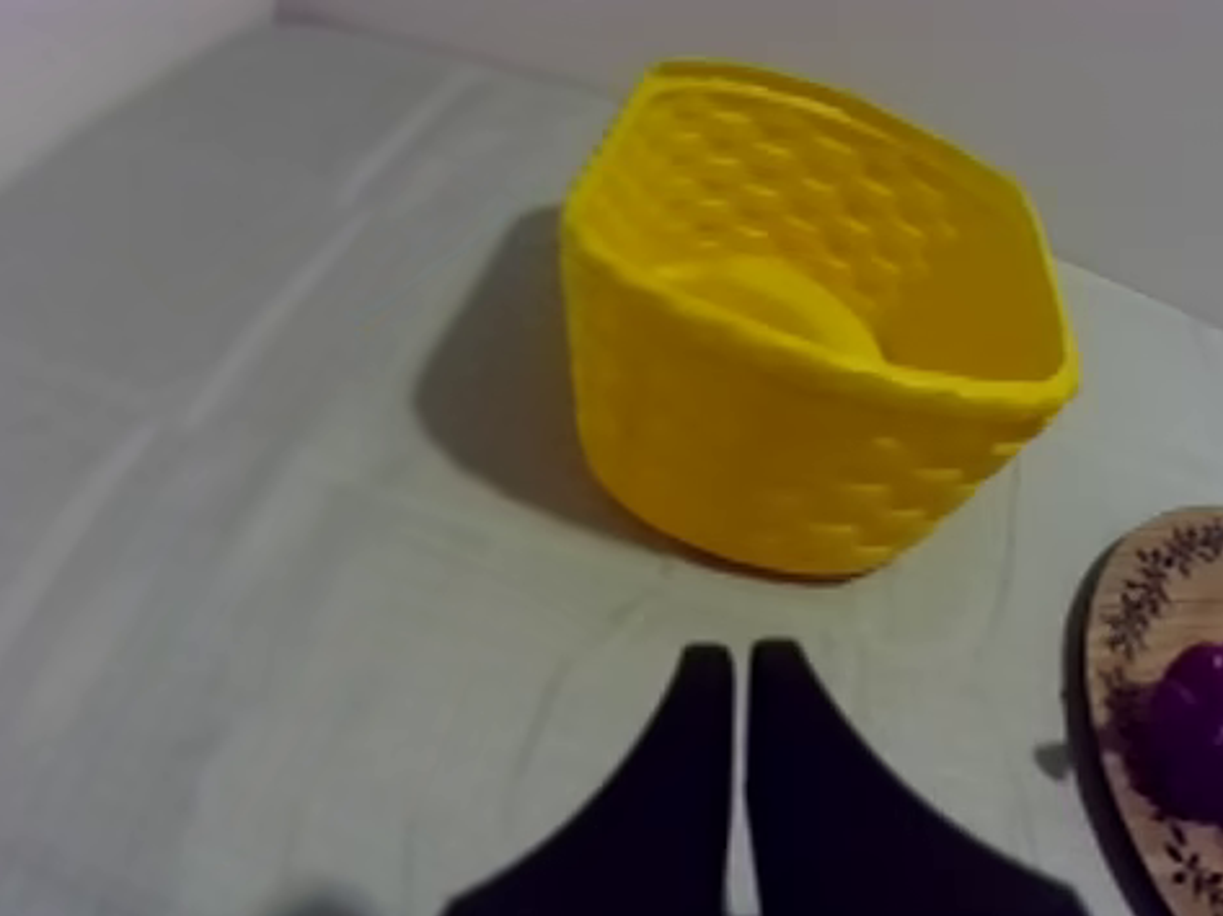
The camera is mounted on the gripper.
**Poking the wooden board located at (x=1219, y=573) so it moves toward the image's vertical centre line: left or right side?**
Right

**After the wrist spins the camera 360 degrees about its viewing axis, where does the wooden board located at (x=1219, y=573) appear, right or left?**
Right

